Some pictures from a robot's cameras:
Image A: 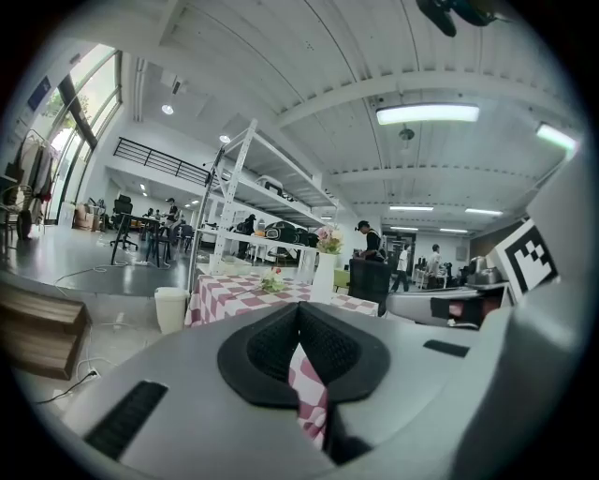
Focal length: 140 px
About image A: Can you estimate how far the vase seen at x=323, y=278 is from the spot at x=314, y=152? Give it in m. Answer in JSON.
{"estimate_m": 2.7}
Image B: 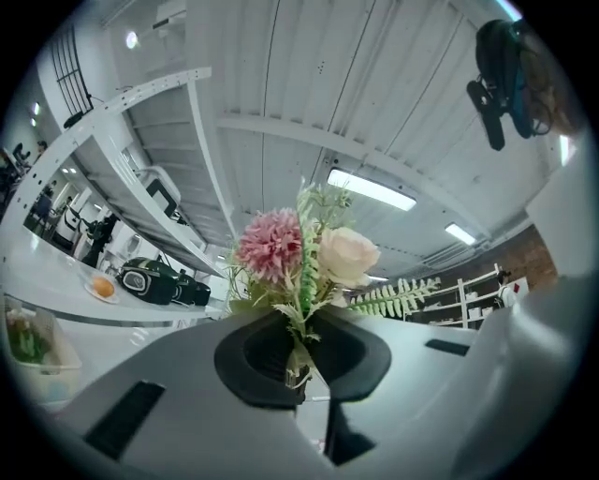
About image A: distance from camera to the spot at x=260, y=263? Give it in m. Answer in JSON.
{"estimate_m": 4.5}
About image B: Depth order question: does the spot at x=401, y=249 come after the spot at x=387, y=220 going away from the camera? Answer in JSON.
{"estimate": true}
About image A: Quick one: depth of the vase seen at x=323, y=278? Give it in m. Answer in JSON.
{"estimate_m": 0.6}
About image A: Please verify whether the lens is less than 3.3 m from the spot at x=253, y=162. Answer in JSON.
{"estimate": true}
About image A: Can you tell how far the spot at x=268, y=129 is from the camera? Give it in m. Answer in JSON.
{"estimate_m": 1.8}
